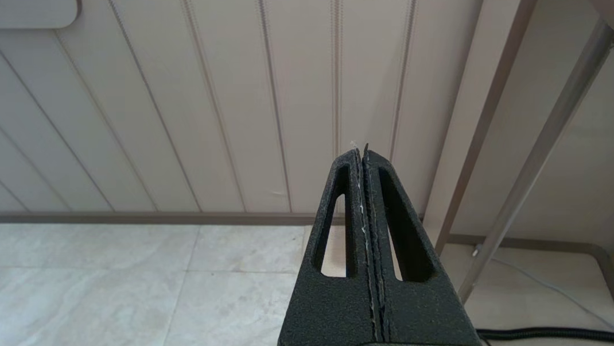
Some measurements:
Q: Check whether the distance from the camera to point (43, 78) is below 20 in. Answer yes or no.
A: No.
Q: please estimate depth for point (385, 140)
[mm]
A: Roughly 834 mm.
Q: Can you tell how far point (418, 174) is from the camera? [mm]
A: Somewhere near 904 mm.
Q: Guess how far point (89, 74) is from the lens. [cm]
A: It's about 75.8 cm away.
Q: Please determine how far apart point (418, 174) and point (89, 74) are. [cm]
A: The distance is about 73.8 cm.
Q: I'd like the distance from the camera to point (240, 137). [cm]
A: Roughly 85.8 cm from the viewpoint.
